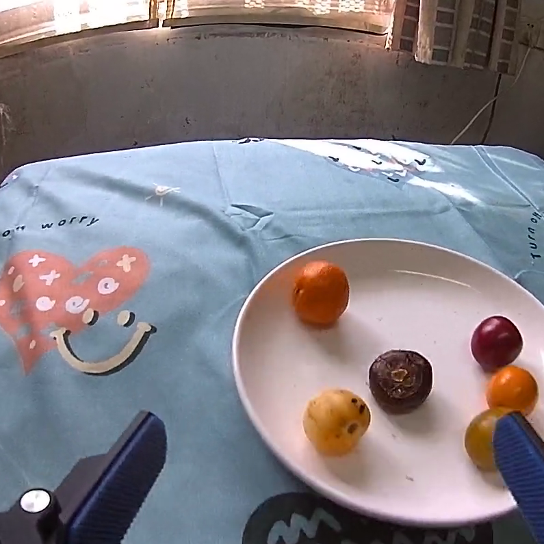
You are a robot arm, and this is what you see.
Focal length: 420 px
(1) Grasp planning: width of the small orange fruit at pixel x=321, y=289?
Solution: 1.6 inches.
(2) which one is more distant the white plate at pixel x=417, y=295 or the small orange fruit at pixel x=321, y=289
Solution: The white plate.
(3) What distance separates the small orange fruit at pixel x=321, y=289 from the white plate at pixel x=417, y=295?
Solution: 3.7 inches.
